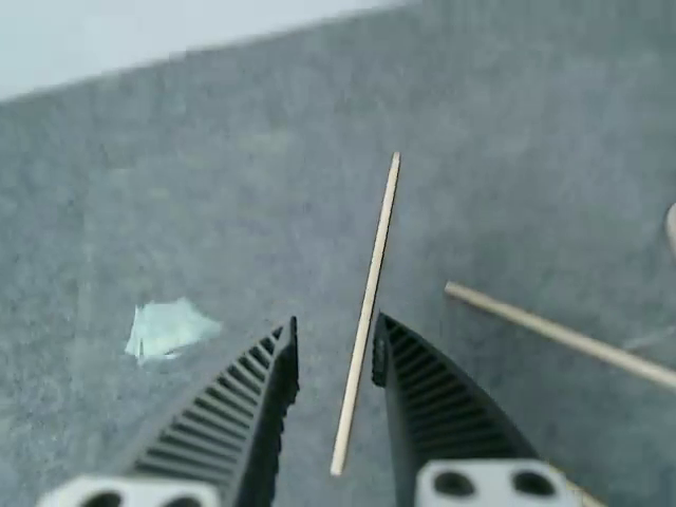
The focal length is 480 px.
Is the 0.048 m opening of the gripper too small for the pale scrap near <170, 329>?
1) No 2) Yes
1)
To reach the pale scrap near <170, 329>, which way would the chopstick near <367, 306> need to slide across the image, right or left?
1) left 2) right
1)
